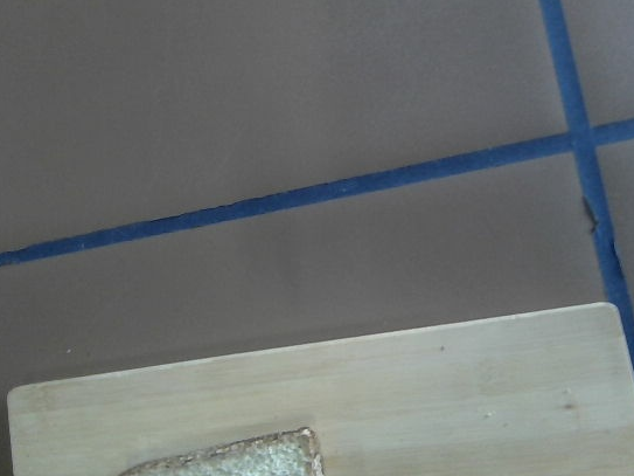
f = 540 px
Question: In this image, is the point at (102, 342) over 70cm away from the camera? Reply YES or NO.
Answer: NO

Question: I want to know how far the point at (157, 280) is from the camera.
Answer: approximately 32.1cm

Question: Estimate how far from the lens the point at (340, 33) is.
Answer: approximately 30.4cm

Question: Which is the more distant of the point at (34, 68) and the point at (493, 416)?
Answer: the point at (34, 68)

